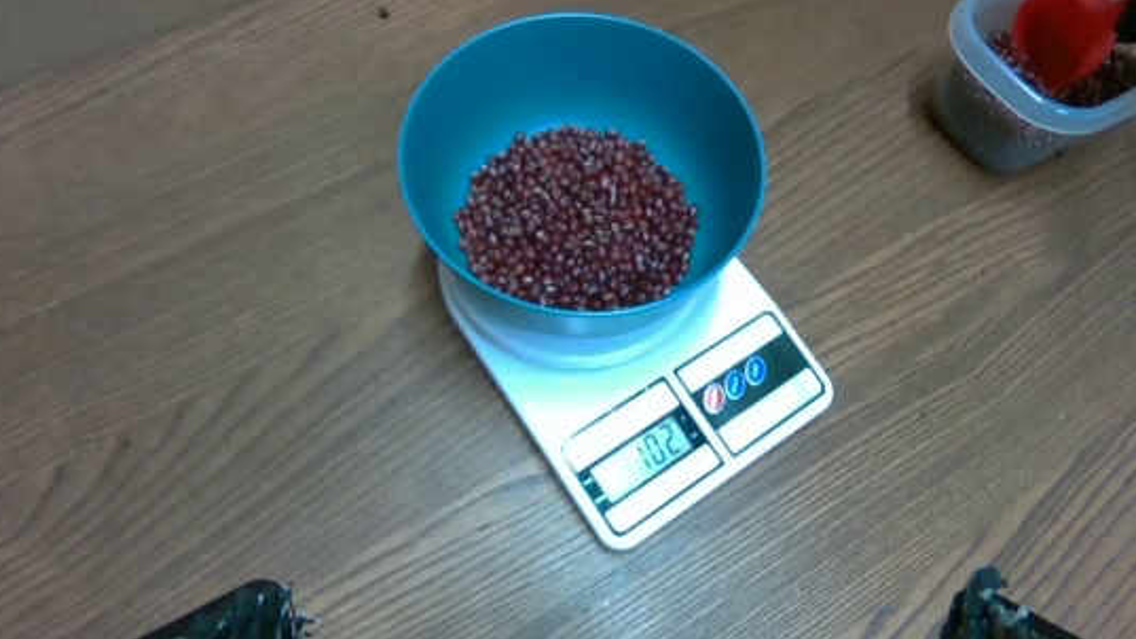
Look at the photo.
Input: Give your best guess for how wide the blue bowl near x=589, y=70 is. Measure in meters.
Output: 0.162 m
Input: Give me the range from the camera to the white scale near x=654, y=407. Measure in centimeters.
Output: 35.6 cm
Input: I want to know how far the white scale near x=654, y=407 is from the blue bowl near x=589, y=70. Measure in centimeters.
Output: 18.0 cm
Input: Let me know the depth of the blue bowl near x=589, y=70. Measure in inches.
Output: 14.2 in
